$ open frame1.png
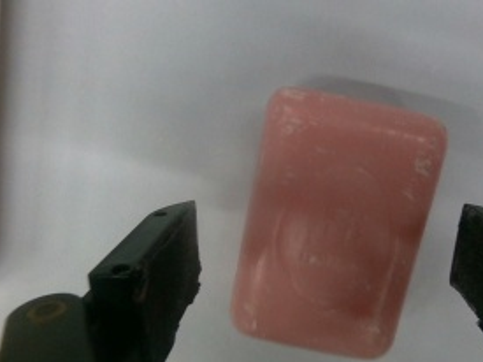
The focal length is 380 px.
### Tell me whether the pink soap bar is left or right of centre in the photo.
right

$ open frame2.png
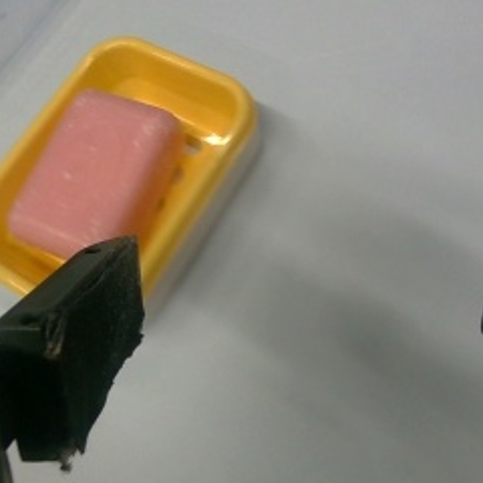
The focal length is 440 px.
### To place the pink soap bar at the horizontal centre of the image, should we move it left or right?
right

